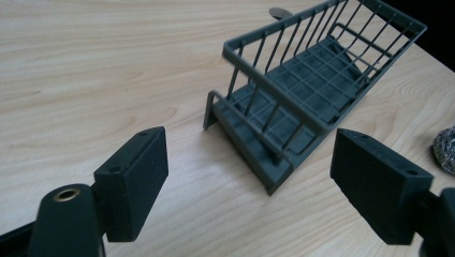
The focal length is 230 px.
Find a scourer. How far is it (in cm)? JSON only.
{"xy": [444, 149], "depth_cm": 27.2}
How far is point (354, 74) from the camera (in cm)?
29.0
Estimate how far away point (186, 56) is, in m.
0.301
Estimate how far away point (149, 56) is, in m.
0.287
